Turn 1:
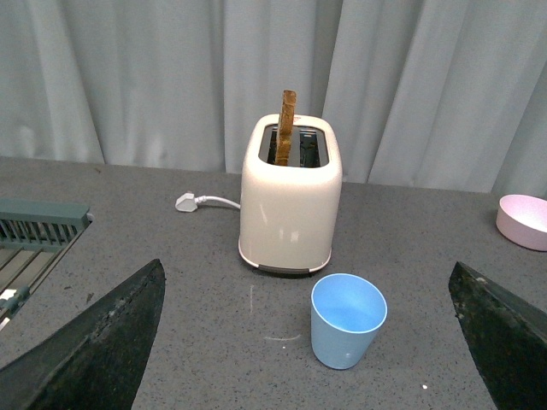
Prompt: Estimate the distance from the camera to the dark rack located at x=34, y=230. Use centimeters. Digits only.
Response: 59.9

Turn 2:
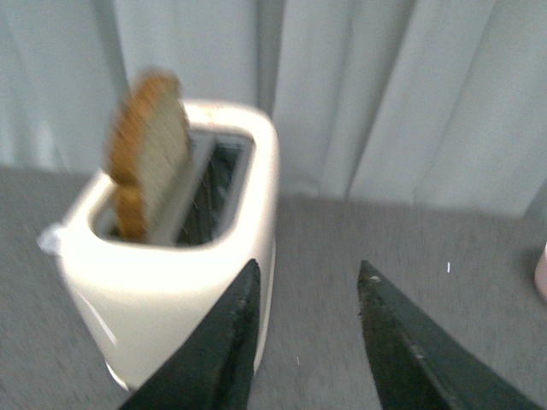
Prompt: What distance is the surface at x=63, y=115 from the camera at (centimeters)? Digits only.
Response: 46.6

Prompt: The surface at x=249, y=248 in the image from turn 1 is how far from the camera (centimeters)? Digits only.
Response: 47.0

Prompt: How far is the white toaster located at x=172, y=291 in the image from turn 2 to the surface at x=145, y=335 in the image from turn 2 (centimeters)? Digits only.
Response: 4.9

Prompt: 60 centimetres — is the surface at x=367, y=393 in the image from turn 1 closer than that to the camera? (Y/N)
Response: Y

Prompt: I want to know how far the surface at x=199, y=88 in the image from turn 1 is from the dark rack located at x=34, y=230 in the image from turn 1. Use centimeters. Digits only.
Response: 39.2

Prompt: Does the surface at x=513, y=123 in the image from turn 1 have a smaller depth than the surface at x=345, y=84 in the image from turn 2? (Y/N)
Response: N

